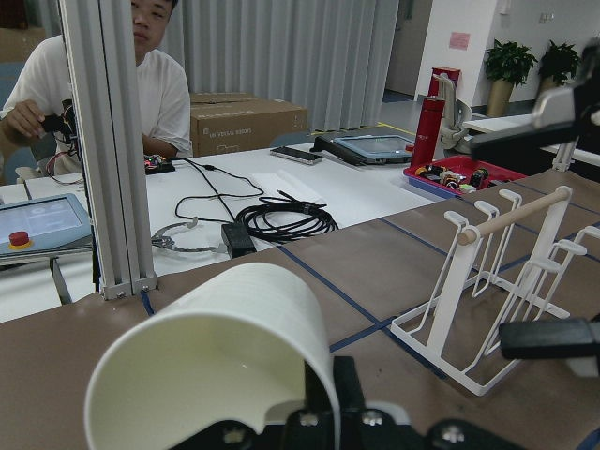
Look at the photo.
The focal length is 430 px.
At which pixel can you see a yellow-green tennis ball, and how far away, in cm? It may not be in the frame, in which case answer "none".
none

What's the straight distance from point (539, 326) over to point (279, 178)? Tell me briefly.
The 3D distance between point (539, 326) and point (279, 178) comes to 98.8 centimetres.

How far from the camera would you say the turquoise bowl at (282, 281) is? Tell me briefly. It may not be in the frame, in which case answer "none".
none

Give the pixel coordinates of the cup. It may not be in the frame, in which case answer "none".
(217, 367)

